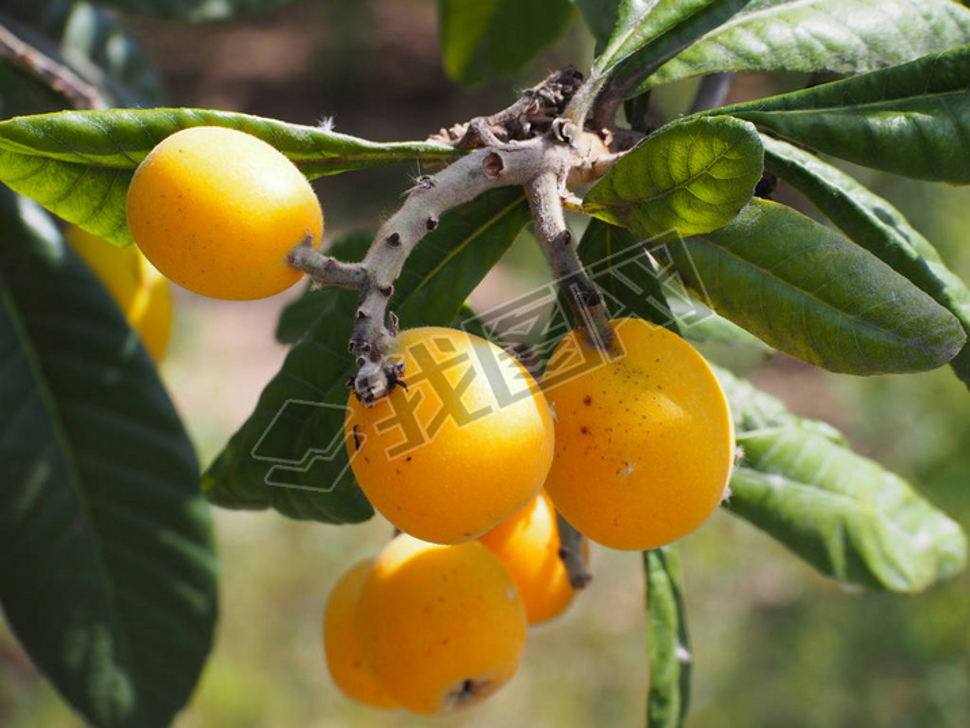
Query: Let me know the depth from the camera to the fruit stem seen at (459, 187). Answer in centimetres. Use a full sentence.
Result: Looking through the camera, the fruit stem seen at (459, 187) is about 23.8 cm away.
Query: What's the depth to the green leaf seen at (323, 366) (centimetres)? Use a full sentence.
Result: Relative to the camera, the green leaf seen at (323, 366) sits at a depth of 28.1 cm.
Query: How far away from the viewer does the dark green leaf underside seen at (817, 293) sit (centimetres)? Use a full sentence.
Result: The dark green leaf underside seen at (817, 293) has a depth from the camera of 23.5 cm.
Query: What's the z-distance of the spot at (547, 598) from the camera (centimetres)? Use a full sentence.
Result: In camera coordinates, the spot at (547, 598) has a depth of 31.7 cm.
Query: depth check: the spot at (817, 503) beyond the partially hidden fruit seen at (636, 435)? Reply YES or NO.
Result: YES
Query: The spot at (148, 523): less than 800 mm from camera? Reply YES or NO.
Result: YES
